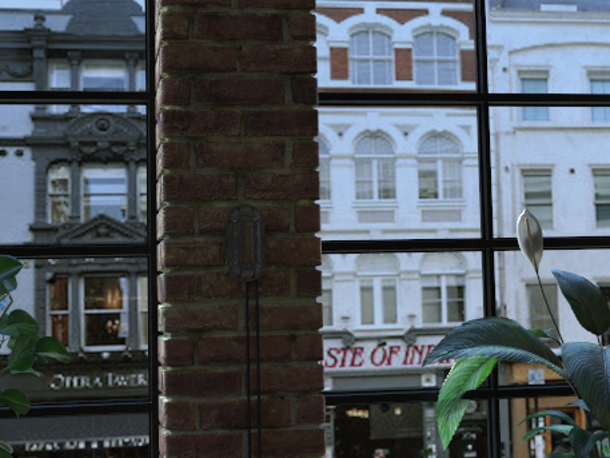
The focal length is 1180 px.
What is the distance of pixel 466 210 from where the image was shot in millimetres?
2749

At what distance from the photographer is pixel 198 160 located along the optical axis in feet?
7.73

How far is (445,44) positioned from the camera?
9.06ft

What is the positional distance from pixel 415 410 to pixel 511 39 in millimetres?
903

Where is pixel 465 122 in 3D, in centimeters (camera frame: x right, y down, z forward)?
(38, -25, 276)

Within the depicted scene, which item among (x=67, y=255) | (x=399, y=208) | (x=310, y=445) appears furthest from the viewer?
(x=399, y=208)

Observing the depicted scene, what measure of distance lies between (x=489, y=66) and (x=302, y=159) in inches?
25.1

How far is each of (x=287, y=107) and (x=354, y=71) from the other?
37 cm

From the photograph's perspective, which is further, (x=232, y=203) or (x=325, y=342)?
(x=325, y=342)

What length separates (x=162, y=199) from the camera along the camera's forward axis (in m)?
2.37

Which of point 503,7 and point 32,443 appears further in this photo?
point 503,7

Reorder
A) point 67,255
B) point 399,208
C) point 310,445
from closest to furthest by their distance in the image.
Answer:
point 310,445 → point 67,255 → point 399,208

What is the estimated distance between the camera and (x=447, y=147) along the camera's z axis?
2.75 m

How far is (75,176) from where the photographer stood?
2.60m

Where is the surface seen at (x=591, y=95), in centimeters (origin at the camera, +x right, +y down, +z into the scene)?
(68, -32, 278)

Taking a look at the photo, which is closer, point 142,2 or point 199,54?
point 199,54

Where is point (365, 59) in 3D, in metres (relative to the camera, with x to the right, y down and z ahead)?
(0.14, -0.40, 2.73)

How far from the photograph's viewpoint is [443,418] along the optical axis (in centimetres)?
266

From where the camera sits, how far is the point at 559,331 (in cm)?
277

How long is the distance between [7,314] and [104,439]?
14.5 inches

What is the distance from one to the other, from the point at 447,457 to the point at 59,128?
115cm

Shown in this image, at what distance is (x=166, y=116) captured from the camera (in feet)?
7.72

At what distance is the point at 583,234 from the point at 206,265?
3.18 ft
